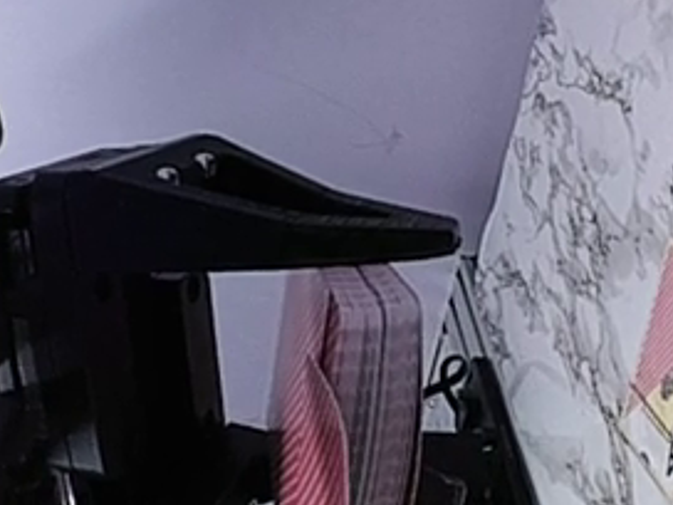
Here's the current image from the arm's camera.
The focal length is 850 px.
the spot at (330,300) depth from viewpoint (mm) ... 157
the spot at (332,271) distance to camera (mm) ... 172
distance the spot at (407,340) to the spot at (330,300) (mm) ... 18
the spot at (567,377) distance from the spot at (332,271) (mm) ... 341
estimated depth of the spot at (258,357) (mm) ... 784
